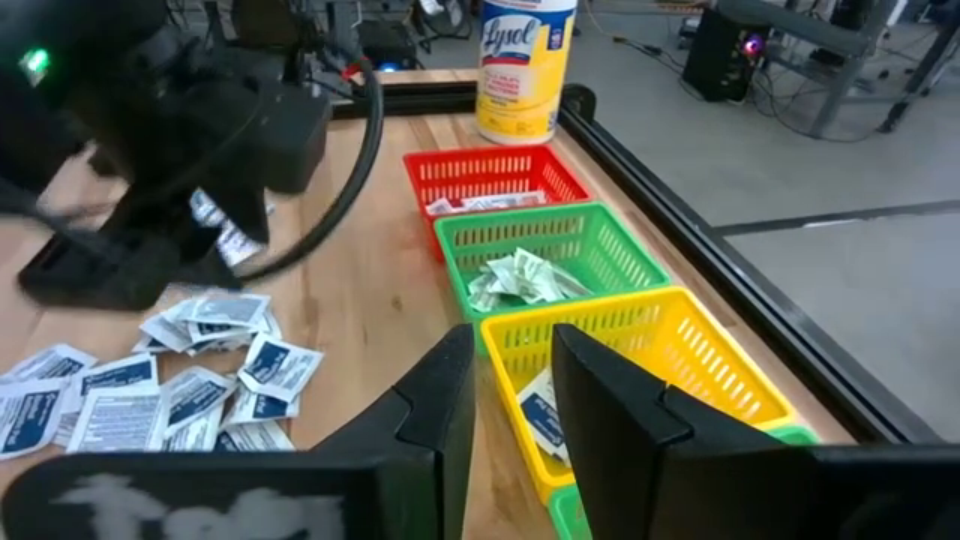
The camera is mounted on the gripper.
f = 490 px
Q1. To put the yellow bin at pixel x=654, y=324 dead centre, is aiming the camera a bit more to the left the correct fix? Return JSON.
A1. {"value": "no"}

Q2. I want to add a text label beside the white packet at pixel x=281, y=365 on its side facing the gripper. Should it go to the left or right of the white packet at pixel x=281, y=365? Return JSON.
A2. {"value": "right"}

